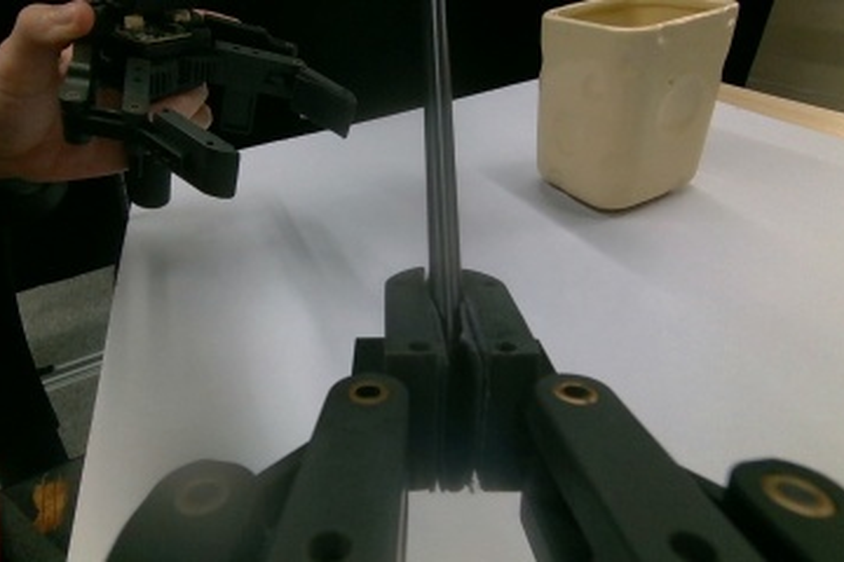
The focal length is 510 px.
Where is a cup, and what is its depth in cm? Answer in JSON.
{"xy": [631, 52], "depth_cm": 25.7}
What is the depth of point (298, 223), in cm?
36.1
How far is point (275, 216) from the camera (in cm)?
37.5
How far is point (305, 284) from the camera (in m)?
0.300
